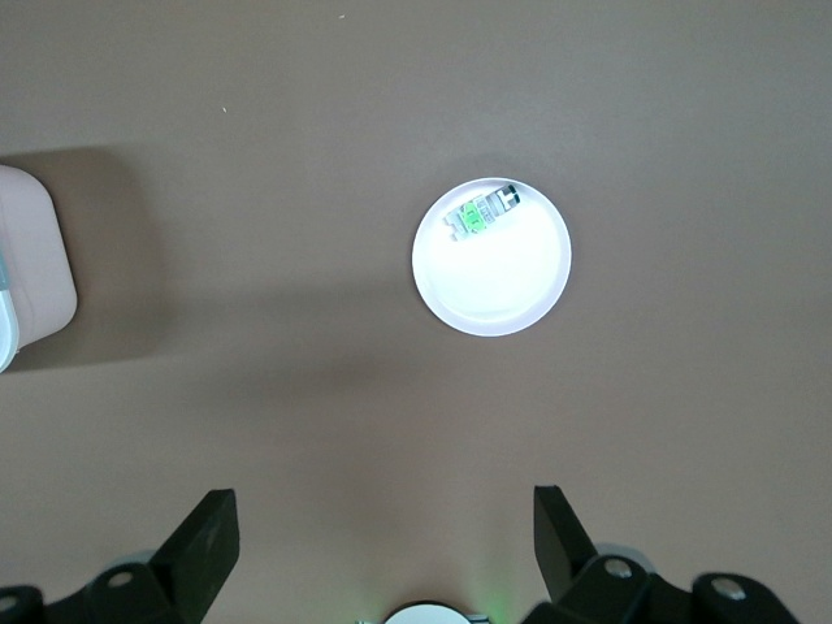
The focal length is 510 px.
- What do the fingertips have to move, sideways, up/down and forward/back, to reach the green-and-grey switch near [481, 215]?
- 8.5 cm right, 12.3 cm up and 41.5 cm forward in the hand's frame.
